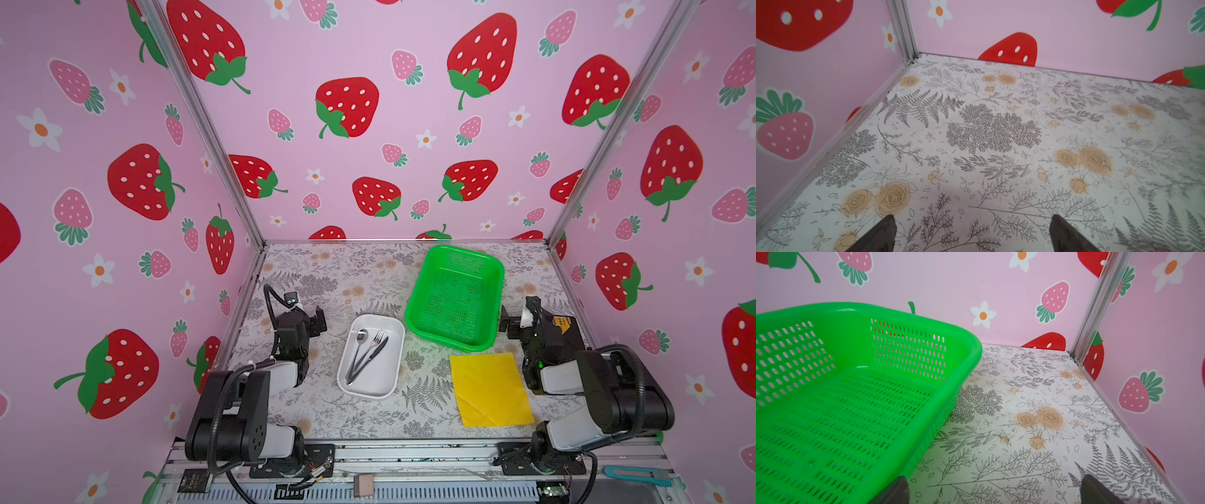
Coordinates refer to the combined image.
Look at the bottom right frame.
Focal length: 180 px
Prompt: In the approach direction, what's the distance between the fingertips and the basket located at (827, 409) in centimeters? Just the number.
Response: 13.8

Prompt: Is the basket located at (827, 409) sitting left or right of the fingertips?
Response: left

